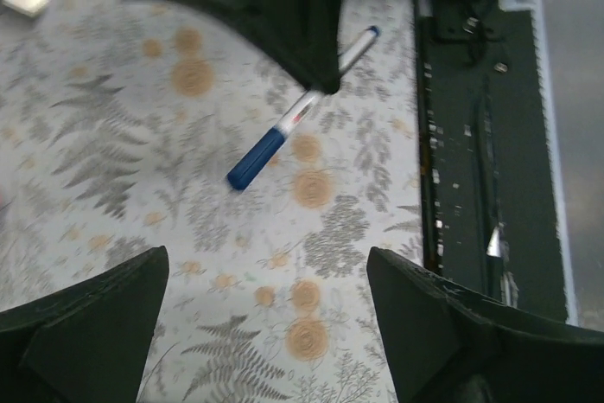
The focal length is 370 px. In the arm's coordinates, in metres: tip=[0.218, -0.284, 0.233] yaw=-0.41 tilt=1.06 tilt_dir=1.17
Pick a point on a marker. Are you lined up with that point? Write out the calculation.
Marker: at (255, 159)
Where the gripper would land if it went straight down: (273, 272)
Offset right in the picture ≈ -0.007 m
Offset up in the picture ≈ 0.054 m
Picture right, in the arm's axes = (cos(yaw), sin(yaw)) = (cos(-0.41), sin(-0.41)) = (0.917, -0.399)
Picture up, in the arm's axes = (-sin(yaw), cos(yaw)) = (0.399, 0.917)
Move = offset right * picture right + offset up * picture up = -0.007 * (0.917, -0.399) + 0.054 * (0.399, 0.917) = (0.015, 0.052) m
Goal = tip + move = (0.218, -0.284) + (0.015, 0.052) = (0.233, -0.232) m
Length of the move = sqrt(0.015^2 + 0.052^2) = 0.054 m
Lined up (within 0.02 m)? 0.054 >= 0.02, so no
